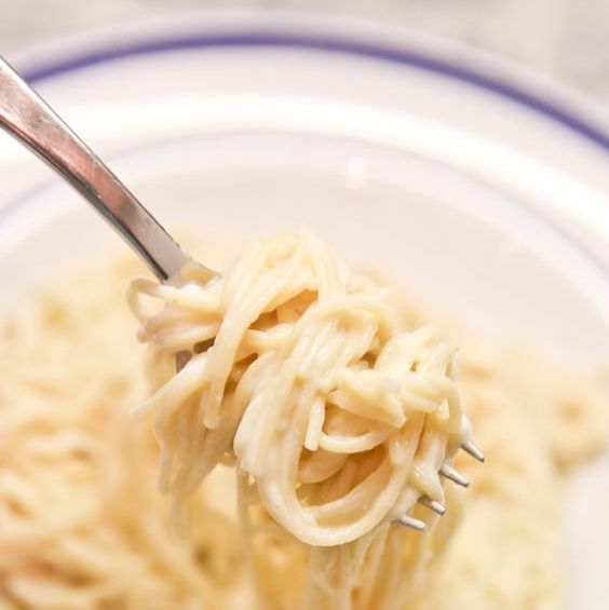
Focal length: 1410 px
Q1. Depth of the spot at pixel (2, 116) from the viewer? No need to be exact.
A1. 247 millimetres

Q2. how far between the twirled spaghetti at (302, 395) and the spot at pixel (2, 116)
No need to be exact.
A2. 72 millimetres

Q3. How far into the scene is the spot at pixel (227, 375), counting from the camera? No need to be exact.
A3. 240 millimetres

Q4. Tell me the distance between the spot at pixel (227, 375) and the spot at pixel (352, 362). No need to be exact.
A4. 22 millimetres

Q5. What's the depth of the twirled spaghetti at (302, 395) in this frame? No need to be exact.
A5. 236 millimetres

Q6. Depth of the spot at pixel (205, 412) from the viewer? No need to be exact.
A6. 243 millimetres

